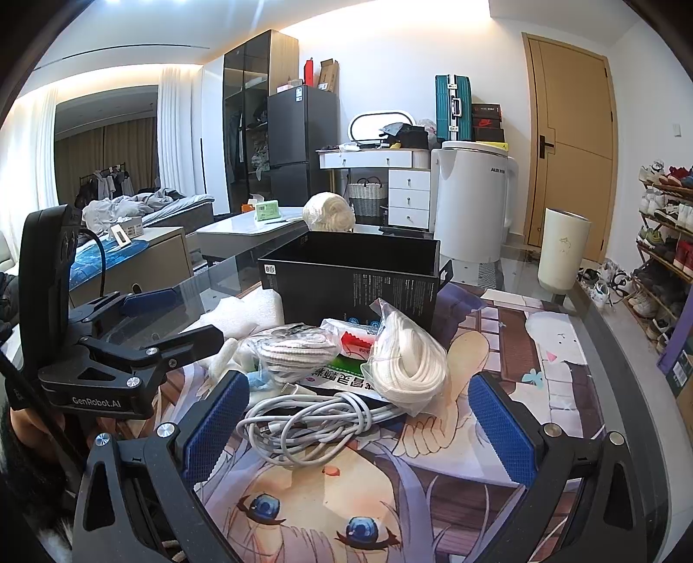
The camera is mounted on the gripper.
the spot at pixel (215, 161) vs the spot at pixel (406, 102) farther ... The spot at pixel (215, 161)
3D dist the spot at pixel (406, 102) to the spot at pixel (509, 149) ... 1.03 m
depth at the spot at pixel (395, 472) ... 0.14 m
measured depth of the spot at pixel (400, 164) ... 1.88 m
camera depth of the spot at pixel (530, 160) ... 1.75 m
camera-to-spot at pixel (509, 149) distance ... 1.79 m
